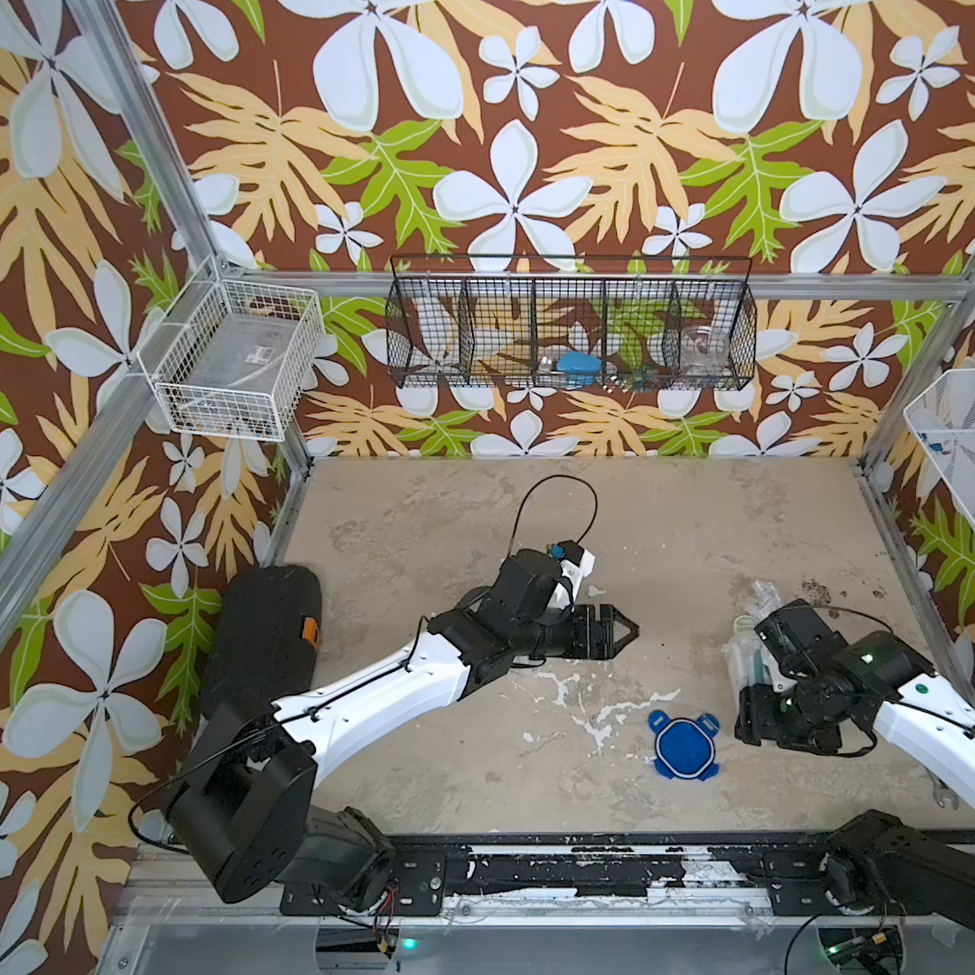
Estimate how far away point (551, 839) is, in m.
0.810
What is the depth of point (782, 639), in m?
0.642
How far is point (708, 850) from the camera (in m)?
0.785
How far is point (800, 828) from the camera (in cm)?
80.6
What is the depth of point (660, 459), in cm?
125.6
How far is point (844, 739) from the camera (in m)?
0.693
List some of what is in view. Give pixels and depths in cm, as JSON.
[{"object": "black base rail", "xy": [782, 875], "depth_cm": 76.1}]
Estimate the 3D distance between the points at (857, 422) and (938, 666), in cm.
49.4
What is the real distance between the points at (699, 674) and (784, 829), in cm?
23.5
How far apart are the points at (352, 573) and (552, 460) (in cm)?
45.5
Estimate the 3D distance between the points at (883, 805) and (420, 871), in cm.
63.4
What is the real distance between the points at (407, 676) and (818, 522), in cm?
89.5
